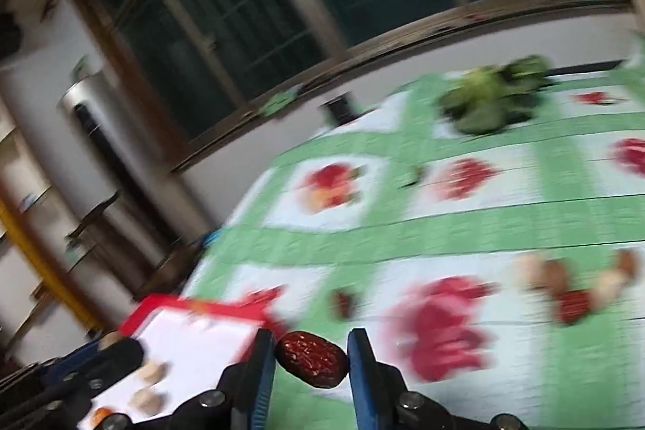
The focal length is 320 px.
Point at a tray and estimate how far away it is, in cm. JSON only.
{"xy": [187, 338], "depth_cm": 33.7}
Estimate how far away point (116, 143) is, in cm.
155.3
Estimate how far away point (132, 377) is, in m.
0.324
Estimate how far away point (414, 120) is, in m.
0.449
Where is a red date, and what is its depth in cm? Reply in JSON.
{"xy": [311, 360], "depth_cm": 10.8}
